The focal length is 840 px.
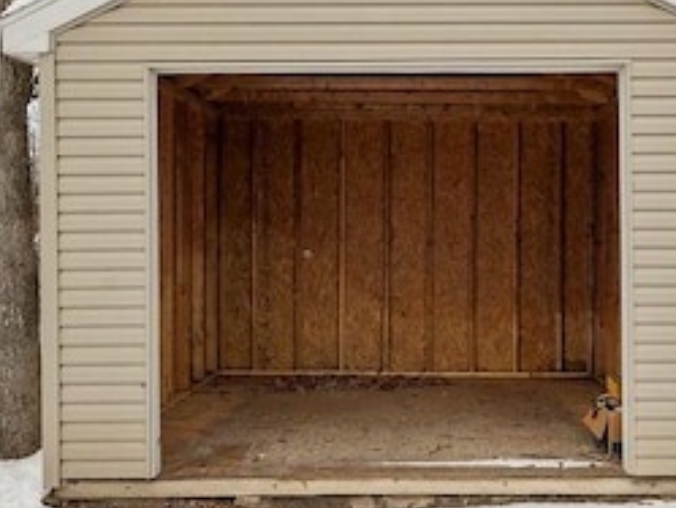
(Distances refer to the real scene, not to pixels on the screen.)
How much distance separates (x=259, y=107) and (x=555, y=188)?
2794mm

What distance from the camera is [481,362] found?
7.65 meters

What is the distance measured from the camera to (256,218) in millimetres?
7909

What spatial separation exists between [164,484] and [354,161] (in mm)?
3810

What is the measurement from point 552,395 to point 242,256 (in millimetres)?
3086

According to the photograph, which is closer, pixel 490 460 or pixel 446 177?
pixel 490 460

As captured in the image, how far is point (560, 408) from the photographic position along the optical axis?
6.28 m

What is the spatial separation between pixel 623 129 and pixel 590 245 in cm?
306

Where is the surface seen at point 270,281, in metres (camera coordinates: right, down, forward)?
(-0.59, 0.24, 7.94)

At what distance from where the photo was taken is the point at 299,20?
15.1 ft

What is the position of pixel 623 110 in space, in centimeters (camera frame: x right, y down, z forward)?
(160, -80, 448)

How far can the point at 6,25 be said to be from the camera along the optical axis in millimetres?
4733

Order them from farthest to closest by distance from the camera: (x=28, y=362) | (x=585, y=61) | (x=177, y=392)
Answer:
(x=177, y=392) → (x=28, y=362) → (x=585, y=61)

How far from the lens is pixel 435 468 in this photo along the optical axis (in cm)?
480

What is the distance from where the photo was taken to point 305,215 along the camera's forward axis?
25.7 ft

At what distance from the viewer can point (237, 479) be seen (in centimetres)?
476

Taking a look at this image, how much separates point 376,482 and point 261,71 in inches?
92.8

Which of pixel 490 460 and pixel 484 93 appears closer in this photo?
pixel 490 460

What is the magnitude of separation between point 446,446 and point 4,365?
9.36 ft

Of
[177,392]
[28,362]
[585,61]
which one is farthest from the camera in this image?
[177,392]

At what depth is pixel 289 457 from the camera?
5.15 metres

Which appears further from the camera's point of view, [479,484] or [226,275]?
[226,275]

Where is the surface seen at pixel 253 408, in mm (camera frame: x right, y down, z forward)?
(-610, 1172, 6615)
